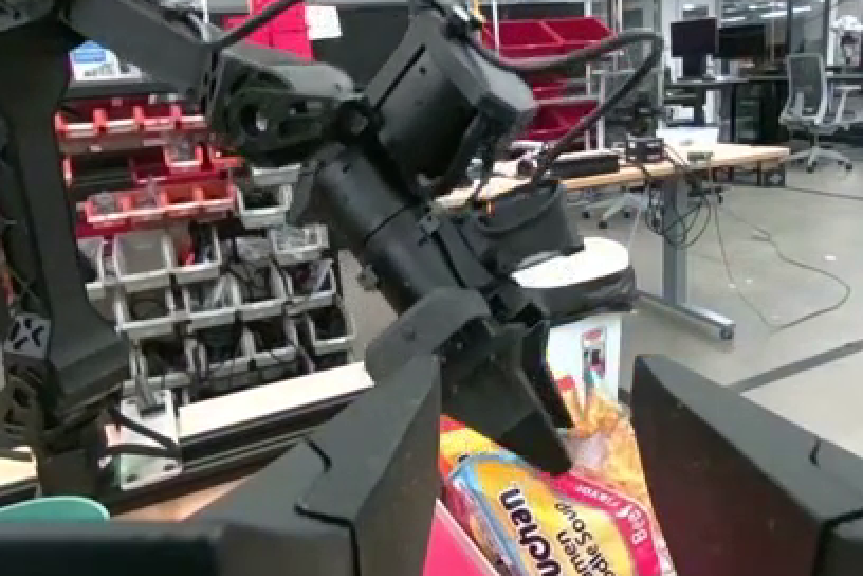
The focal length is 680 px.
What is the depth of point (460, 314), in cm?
28.6
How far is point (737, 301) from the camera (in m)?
3.341
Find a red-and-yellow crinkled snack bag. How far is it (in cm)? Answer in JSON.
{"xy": [557, 526], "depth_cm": 35.6}
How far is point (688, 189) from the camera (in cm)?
298.8
